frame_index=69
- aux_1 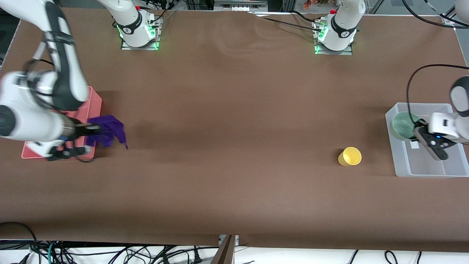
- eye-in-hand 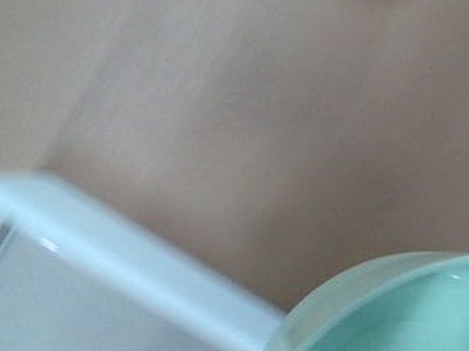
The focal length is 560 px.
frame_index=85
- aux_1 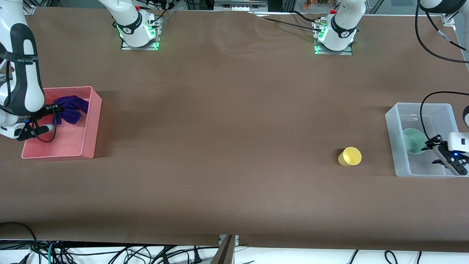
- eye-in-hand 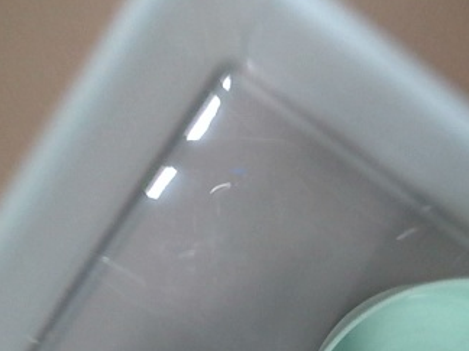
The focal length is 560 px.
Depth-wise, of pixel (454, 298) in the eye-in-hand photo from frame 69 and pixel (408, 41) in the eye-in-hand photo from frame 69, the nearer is pixel (454, 298) in the eye-in-hand photo from frame 69.
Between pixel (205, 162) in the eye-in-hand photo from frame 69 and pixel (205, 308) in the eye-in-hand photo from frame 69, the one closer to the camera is pixel (205, 308) in the eye-in-hand photo from frame 69.
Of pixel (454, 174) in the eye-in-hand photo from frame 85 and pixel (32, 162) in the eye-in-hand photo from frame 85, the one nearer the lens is pixel (454, 174) in the eye-in-hand photo from frame 85.
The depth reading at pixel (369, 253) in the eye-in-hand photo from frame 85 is 234 mm.
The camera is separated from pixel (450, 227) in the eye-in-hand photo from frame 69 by 313 mm.
